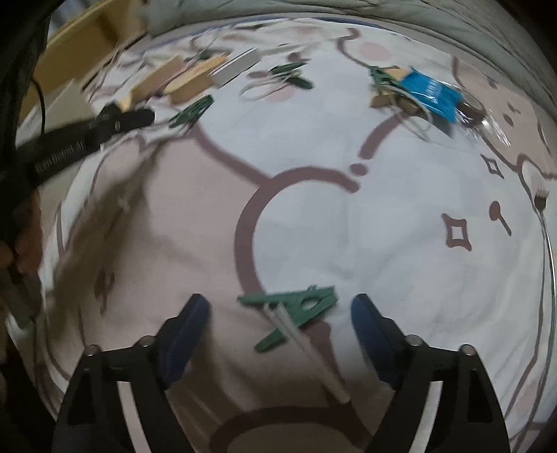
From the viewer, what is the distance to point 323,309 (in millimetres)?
106

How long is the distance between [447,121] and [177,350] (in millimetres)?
279

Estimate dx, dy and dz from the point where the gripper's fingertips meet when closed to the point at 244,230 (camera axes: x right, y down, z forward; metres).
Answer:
(-0.023, -0.042, 0.002)

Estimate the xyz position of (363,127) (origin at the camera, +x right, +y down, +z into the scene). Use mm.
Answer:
(68, -92, 150)

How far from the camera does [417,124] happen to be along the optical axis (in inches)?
5.74

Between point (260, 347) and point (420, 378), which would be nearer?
point (420, 378)

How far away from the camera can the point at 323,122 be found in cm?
15.5

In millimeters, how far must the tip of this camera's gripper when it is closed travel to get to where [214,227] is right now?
62

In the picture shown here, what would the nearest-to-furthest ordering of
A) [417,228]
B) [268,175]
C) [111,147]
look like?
[417,228], [268,175], [111,147]

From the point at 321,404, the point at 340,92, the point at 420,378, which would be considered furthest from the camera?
the point at 340,92

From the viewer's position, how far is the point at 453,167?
12.8 centimetres

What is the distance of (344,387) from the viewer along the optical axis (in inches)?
3.69

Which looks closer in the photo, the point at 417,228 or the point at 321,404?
the point at 321,404

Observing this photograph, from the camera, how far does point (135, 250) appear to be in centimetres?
13.8

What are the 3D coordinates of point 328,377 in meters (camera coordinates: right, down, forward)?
(0.026, 0.075, 0.097)

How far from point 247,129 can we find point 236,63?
11.8 cm

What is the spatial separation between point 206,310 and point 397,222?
0.418 ft

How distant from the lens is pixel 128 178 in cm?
16.5

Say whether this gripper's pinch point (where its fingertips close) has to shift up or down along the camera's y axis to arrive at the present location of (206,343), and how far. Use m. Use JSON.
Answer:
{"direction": "down", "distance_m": 0.024}

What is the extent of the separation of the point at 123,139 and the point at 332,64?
0.27 meters

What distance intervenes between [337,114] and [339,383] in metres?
0.20

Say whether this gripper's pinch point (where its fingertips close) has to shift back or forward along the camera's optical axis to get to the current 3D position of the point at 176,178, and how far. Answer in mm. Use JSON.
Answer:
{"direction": "forward", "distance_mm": 24}

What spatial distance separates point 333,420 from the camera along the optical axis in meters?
0.09

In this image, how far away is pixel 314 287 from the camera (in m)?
0.11

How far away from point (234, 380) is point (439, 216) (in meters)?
0.17

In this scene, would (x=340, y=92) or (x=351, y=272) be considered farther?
(x=340, y=92)

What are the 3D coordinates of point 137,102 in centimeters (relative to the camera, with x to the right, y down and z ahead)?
(-21.1, -20.1, 21.5)
